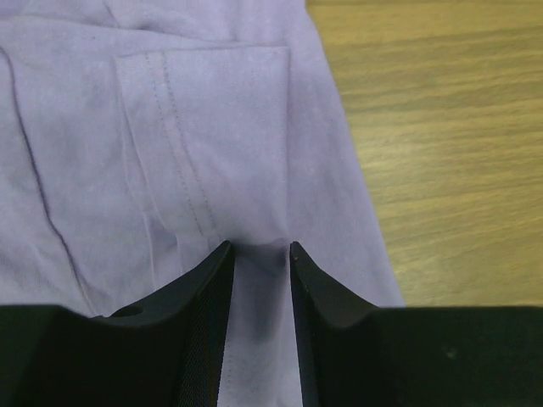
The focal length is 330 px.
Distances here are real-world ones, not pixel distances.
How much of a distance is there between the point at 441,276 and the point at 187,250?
0.427 ft

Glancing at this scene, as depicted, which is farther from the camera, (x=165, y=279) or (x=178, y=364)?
(x=165, y=279)

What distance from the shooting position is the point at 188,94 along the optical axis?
0.139m

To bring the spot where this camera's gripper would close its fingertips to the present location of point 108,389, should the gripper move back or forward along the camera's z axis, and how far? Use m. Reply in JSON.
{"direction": "back", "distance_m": 0.106}

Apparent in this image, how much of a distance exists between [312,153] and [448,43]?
8.5cm

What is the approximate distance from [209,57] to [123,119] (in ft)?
0.147

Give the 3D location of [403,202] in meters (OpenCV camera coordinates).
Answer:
(0.065, -0.003, 0.165)

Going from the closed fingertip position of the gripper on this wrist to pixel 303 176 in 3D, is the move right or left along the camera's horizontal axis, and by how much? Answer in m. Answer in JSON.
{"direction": "right", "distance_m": 0.019}

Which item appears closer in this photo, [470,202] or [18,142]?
[18,142]

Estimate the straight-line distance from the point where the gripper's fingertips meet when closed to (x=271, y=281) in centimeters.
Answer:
2.1

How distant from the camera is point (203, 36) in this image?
5.44 inches

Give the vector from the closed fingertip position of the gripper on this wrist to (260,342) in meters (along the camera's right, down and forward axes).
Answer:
(-0.001, 0.050, 0.012)

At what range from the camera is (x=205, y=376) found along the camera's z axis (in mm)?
84

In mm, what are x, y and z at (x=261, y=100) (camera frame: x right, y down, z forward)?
(-5, -47, 143)

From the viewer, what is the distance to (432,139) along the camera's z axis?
16.2 cm

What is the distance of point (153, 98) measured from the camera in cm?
13.7

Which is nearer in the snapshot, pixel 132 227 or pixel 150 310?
pixel 150 310

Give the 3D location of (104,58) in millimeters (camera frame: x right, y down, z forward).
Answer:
(-69, -61, 134)

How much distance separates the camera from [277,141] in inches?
5.73

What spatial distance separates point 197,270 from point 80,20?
0.111 m

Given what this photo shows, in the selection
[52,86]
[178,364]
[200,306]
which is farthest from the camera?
[52,86]

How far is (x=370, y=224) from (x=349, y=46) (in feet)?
0.276

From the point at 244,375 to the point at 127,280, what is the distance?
0.239ft

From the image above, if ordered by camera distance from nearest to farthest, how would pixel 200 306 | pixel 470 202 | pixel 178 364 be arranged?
1. pixel 178 364
2. pixel 200 306
3. pixel 470 202

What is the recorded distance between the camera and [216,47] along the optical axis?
139 mm

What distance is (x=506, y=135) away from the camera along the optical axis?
16.6 centimetres

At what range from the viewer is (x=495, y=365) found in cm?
3.0
